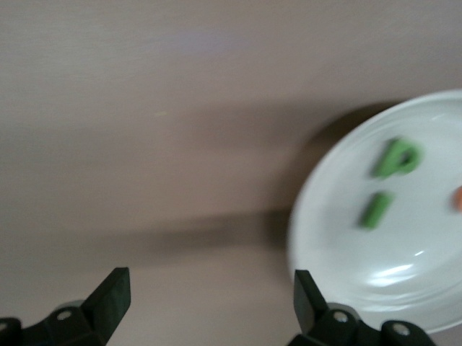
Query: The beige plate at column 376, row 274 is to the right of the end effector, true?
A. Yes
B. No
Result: A
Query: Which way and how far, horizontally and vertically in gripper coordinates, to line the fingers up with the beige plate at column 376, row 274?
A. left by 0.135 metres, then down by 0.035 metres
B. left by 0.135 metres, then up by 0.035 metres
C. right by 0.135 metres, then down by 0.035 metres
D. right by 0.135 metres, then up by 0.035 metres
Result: C
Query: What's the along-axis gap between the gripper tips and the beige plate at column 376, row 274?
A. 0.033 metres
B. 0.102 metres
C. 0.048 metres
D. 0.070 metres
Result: D
